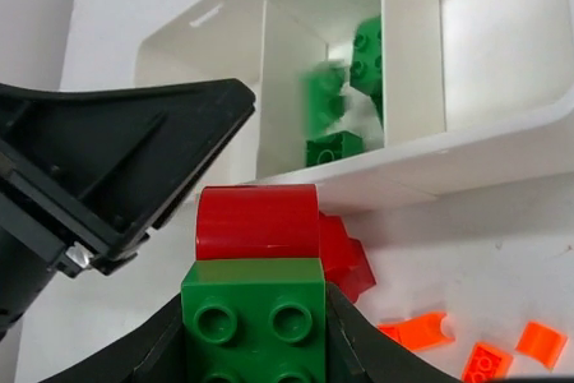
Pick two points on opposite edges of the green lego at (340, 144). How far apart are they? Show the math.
Actual size ≈ 3.6 cm
Edges: (306, 153), (362, 139)
Size in the image = √((362 − 306)² + (153 − 139)²) = 58 px
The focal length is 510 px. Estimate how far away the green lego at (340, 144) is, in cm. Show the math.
Distance from the camera = focal length × actual size / size in the image = 510 × 3.6 / 58 = 31.7 cm
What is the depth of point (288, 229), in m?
0.129
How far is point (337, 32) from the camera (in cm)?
34.2
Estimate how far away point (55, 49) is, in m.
0.818
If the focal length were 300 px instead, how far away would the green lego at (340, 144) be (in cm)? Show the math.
Distance from the camera = focal length × actual size / size in the image = 300 × 3.6 / 58 = 18.6 cm
